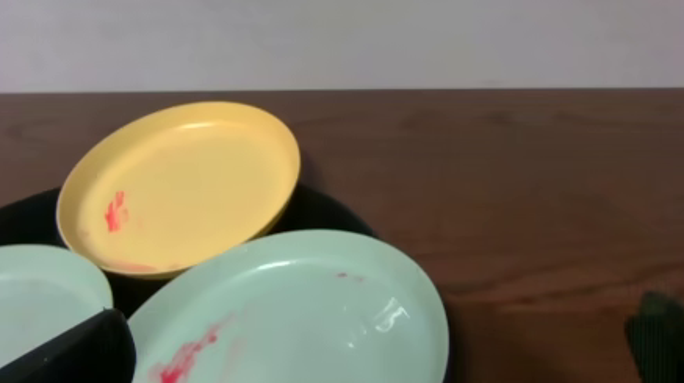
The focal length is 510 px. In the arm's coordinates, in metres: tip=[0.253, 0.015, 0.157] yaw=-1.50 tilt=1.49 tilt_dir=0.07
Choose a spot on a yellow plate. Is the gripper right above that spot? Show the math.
Yellow plate: at (179, 188)
Going straight down, the gripper lands: below the picture
Gap right in the picture ≈ -0.156 m
Gap up in the picture ≈ 0.275 m
Picture right, in the arm's axes = (cos(yaw), sin(yaw)) = (cos(-1.50), sin(-1.50)) = (0.071, -0.997)
Picture up, in the arm's axes = (-sin(yaw), cos(yaw)) = (0.997, 0.071)
Move = gap right × picture right + gap up × picture up = -0.156 × (0.071, -0.997) + 0.275 × (0.997, 0.071) = (0.263, 0.175) m
Goal = tip + move = (0.253, 0.015) + (0.263, 0.175) = (0.516, 0.190) m
Length of the move = √(0.263² + 0.175²) = 0.316 m
Lined up (within 0.02 m)? 0.316 ≥ 0.02, so no
